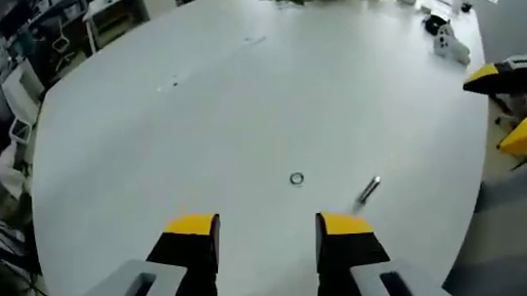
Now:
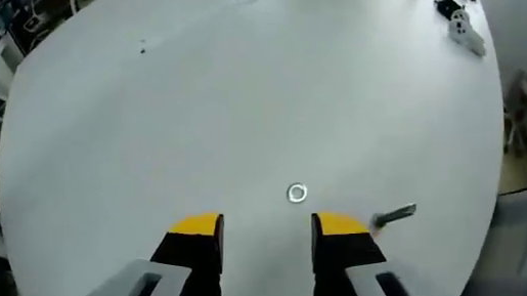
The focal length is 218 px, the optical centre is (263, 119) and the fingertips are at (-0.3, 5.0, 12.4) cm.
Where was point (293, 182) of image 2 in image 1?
[295, 172]
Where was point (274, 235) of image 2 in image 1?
[281, 211]
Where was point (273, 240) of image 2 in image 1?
[280, 214]
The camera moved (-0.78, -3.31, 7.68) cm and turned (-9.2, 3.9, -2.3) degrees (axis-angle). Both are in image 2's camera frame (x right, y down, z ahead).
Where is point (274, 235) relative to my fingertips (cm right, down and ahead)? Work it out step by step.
In image 1: (281, 211)
Lens distortion: noticeable, but triangulation still works here
Without the rotation = (281, 211) rotated by (9.2, -3.9, 2.3) degrees = (263, 172)
Disparity in y = 172 − 235 = -63 px
Pixels from centre = 172 − 119 = 53 px
Depth = (focal length × move down − pixels from centre × move ahead) / disparity = (218 × (-3.31) − 53 × 7.68) / (-63) = (-721.58 − 407.04) / (-63) = -1128.62 / (-63) = 17.9 cm
Right of the camera ≈ 1.0 cm
Down from the camera ≈ 10.6 cm
From the fingertips = (right, down, depth) − fingertips = (1.0, 10.6, 17.9) − (-0.3, 5.0, 12.4) = (1.3, 5.6, 5.5) cm
Is that point where the fingertips would close? no
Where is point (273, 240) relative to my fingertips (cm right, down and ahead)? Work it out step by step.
In image 1: (280, 214)
Lens distortion: noticeable, but triangulation still works here
Without the rotation = (280, 214) rotated by (9.2, -3.9, 2.3) degrees = (262, 175)
Disparity in y = 175 − 240 = -65 px
Pixels from centre = 175 − 119 = 56 px
Depth = (focal length × move down − pixels from centre × move ahead) / disparity = (218 × (-3.31) − 56 × 7.68) / (-65) = (-721.58 − 430.08) / (-65) = -1151.66 / (-65) = 17.7 cm
Right of the camera ≈ 0.9 cm
Down from the camera ≈ 11.0 cm
From the fingertips = (right, down, depth) − fingertips = (0.9, 11.0, 17.7) − (-0.3, 5.0, 12.4) = (1.2, 6.0, 5.3) cm
Is that point where the fingertips would close? no
